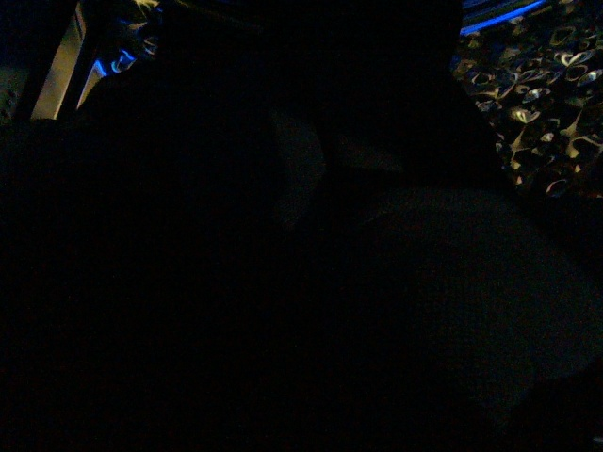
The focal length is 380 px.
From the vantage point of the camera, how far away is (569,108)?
314mm

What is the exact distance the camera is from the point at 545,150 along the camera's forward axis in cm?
31.9

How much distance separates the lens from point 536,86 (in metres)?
0.327

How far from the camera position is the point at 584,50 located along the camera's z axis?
317mm

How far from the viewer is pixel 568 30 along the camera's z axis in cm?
32.6

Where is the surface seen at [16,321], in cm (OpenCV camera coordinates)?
(-4.1, 1.3, 5.4)

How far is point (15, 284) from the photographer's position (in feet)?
0.188

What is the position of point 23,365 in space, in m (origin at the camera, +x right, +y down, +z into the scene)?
(-0.038, 0.018, 0.051)

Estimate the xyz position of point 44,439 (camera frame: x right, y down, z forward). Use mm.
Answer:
(-34, 28, 50)

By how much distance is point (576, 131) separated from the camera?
1.016ft

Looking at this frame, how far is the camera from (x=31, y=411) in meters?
0.049

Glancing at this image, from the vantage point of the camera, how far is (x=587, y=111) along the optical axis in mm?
307
